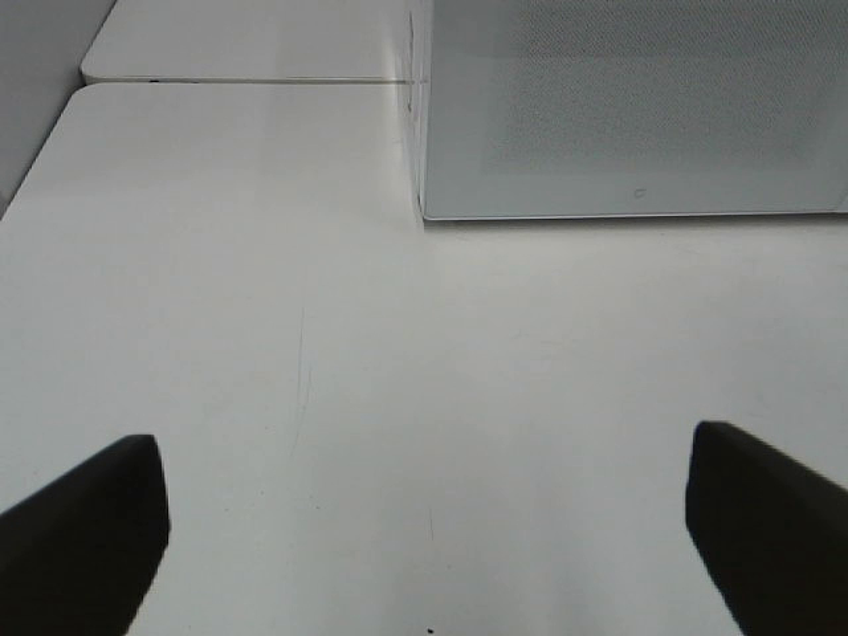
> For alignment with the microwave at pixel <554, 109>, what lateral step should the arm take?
About 10 centimetres right, I think.
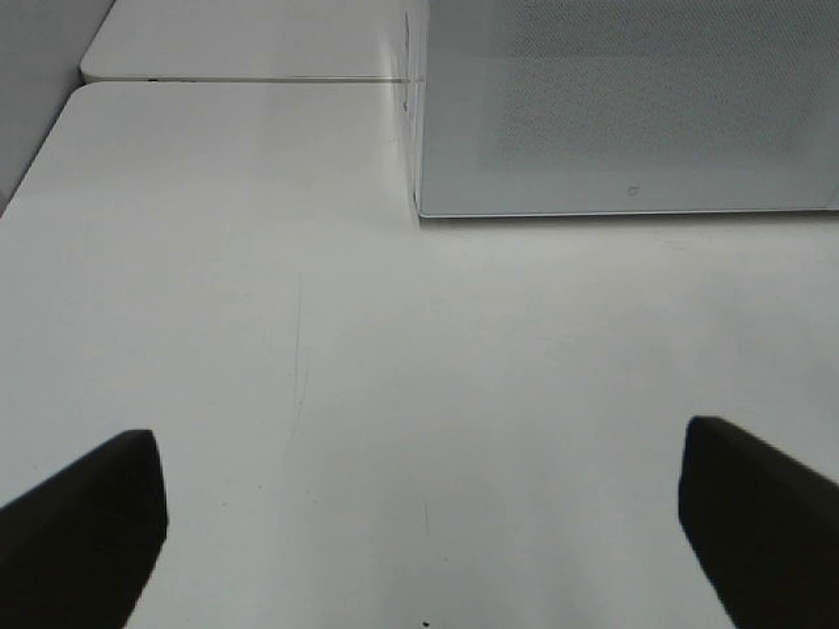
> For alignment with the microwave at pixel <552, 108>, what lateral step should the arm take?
About 10 centimetres right, I think.
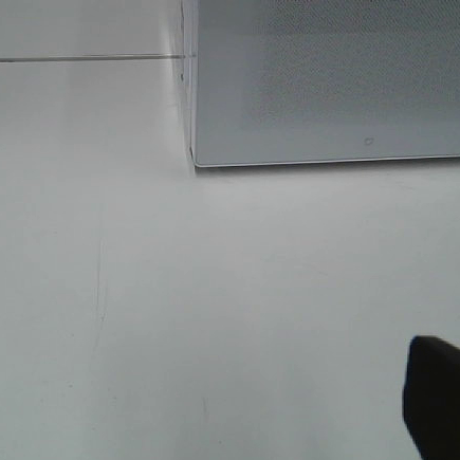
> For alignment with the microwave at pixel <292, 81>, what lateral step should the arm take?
About 10 centimetres right, I think.
